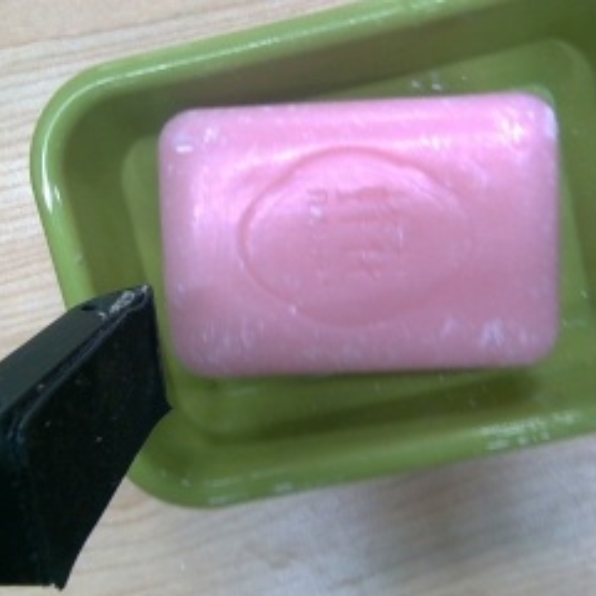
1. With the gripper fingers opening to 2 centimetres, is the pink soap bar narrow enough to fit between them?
Nope.
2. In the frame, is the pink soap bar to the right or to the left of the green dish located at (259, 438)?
right
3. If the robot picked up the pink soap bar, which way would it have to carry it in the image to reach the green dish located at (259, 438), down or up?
down
